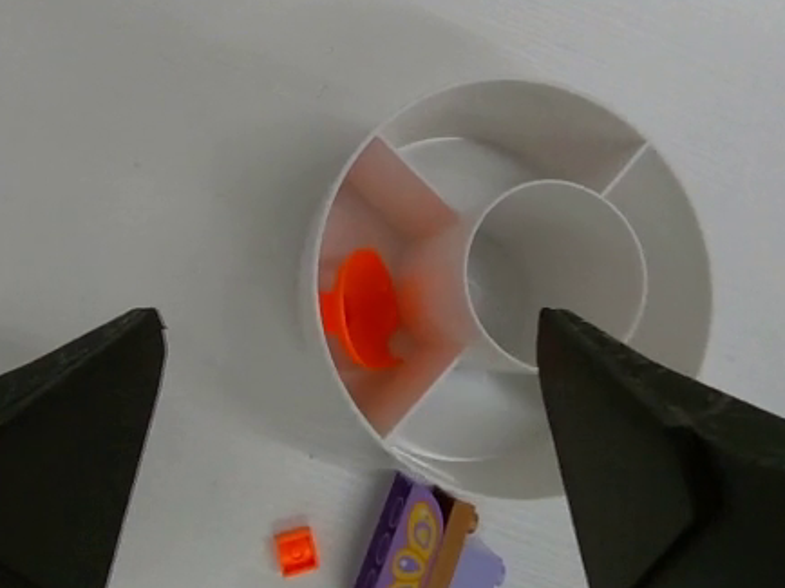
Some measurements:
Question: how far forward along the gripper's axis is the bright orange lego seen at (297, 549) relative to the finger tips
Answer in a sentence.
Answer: Along the gripper's pointing direction, the bright orange lego seen at (297, 549) lies ahead of the fingertips by 0.009 m.

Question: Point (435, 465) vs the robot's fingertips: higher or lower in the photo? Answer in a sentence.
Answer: Point (435, 465) is lower in the photo.

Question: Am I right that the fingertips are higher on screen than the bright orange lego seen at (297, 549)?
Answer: Yes.

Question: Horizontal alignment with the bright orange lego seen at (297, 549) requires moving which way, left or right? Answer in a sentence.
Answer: For alignment with the bright orange lego seen at (297, 549), the direction of travel is left.

